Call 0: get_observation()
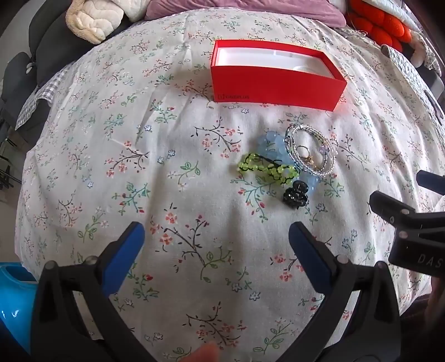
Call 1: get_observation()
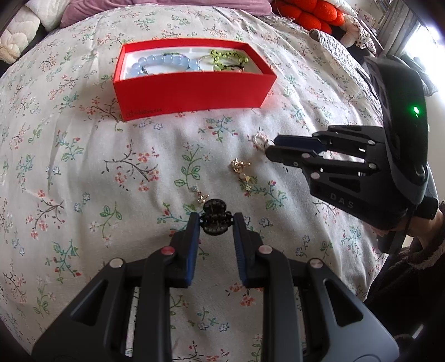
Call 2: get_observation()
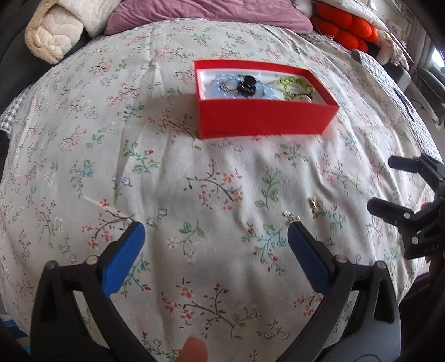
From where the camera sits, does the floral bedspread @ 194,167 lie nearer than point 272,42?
Yes.
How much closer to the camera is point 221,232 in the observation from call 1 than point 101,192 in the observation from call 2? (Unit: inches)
1.6 inches.
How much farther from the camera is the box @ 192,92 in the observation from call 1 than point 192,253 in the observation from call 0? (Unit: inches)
1.0 inches.
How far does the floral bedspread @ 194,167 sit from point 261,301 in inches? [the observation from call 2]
~5.6 inches.
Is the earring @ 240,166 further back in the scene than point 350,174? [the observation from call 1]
Yes.
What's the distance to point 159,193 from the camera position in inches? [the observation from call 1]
~5.6 inches.
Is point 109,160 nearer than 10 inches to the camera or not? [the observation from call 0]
Yes.
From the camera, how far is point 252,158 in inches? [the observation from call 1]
~7.0 inches.
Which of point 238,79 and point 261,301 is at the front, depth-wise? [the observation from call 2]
Point 261,301.
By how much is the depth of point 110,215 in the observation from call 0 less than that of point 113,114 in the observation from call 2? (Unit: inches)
1.9 inches.
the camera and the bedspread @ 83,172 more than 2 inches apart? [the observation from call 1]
Yes.
